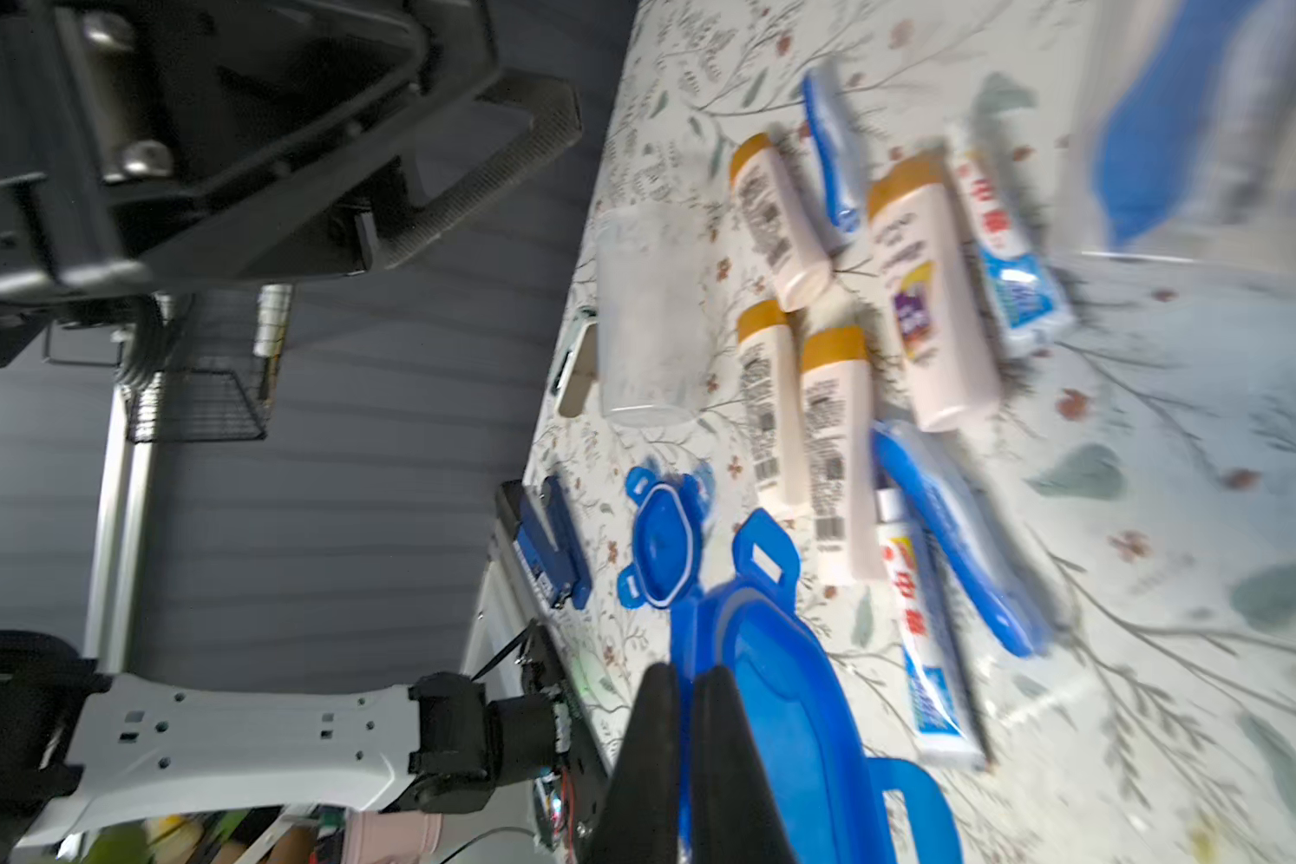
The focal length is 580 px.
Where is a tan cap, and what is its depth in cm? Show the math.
Location: (834, 345)
Edge pixels: (802, 353), (864, 341)
Apparent size = sqrt((864 - 802)^2 + (353 - 341)^2) = 63 px
True size: about 3.3 cm
Depth = focal length * true size / apparent size = 580 * 3.3 / 63 = 30.4 cm
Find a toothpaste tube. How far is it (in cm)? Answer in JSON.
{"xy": [1024, 291], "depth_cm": 23.3}
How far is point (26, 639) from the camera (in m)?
0.322
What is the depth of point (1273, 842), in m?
0.168
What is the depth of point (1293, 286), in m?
0.180
